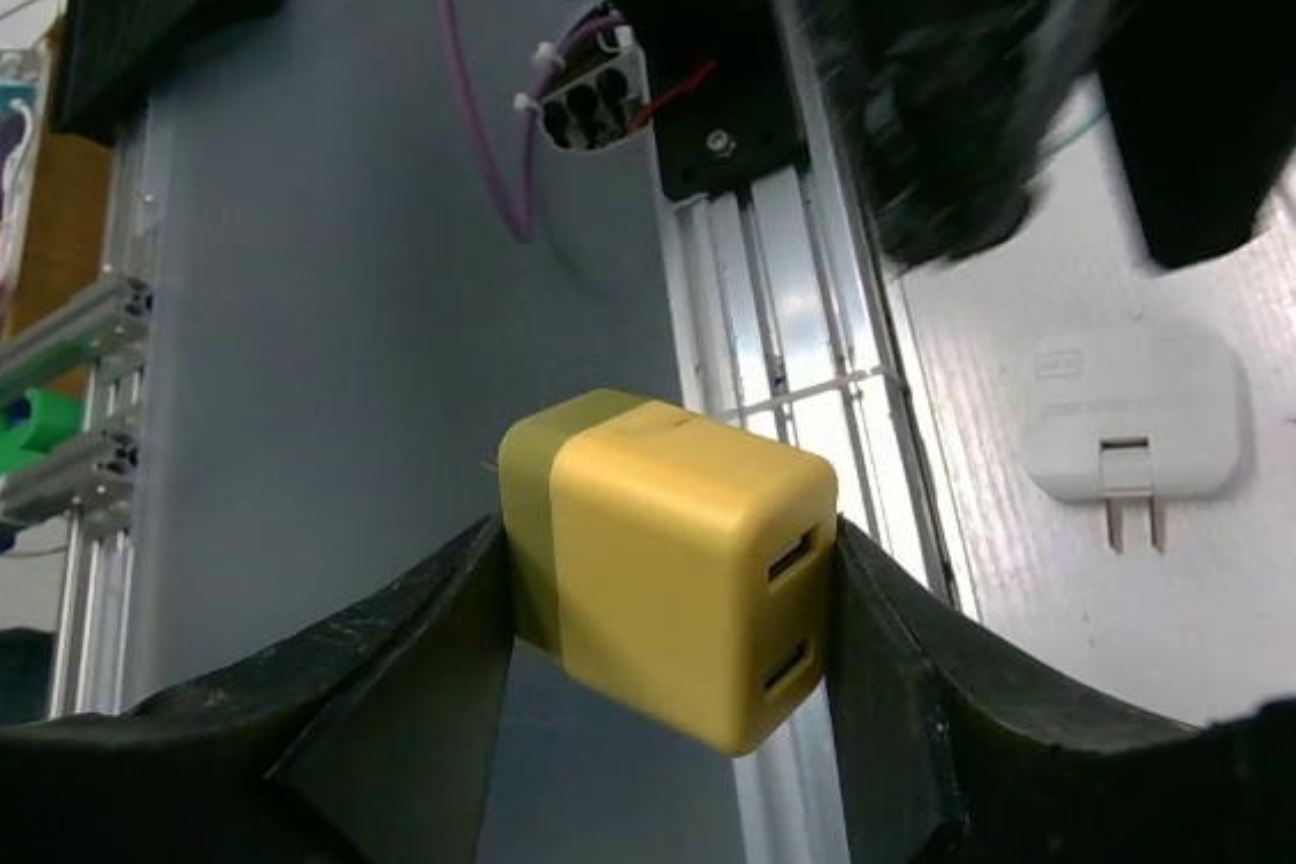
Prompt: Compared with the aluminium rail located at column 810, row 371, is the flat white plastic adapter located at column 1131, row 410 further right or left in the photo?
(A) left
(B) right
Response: (B)

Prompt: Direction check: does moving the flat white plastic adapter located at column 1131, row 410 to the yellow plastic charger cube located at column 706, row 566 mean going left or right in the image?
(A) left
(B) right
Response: (A)

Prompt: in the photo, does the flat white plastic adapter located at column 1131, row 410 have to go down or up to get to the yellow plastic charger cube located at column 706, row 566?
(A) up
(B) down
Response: (B)

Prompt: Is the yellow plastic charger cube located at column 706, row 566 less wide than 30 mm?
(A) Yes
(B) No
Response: (B)

